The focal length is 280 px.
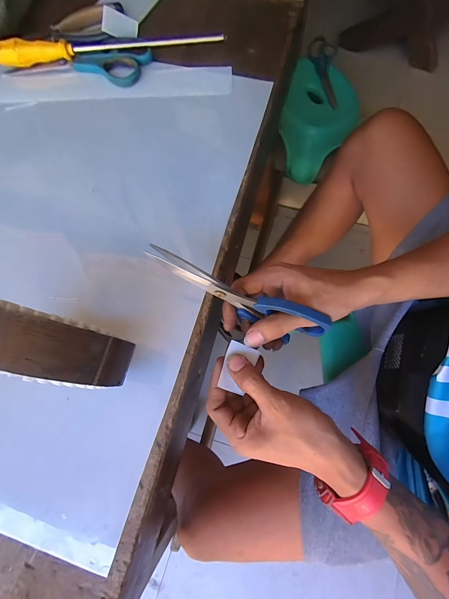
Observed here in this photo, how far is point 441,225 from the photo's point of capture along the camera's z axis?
40.4cm

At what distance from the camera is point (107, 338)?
20.8 centimetres

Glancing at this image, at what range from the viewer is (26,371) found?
17.5 cm

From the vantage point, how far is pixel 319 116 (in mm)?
767

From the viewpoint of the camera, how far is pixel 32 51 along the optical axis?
402 mm

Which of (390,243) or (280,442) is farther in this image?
(390,243)

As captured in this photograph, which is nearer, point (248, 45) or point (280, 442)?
point (280, 442)

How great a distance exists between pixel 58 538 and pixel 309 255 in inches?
21.25

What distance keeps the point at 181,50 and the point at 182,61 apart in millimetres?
12

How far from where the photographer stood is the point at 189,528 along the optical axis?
1.229 feet

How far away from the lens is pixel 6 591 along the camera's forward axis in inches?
9.47

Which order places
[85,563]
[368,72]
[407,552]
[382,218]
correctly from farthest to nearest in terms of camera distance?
[368,72] → [382,218] → [85,563] → [407,552]

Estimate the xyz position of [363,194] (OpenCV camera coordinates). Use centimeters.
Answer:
(24.6, -18.2, 48.8)

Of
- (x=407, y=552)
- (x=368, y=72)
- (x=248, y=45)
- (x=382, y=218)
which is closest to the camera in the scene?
(x=407, y=552)

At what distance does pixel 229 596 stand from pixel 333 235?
984 mm

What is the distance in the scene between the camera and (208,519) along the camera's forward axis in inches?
14.62

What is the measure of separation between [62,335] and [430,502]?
43.7cm

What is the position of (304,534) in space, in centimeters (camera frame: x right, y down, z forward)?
(10.2, 29.3, 33.3)

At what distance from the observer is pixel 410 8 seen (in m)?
0.87

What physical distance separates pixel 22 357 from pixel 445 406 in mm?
382

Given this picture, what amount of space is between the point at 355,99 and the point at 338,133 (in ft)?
0.43

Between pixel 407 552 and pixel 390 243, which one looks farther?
pixel 390 243

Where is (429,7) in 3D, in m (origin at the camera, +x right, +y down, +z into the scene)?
(0.617, -0.868, 0.842)
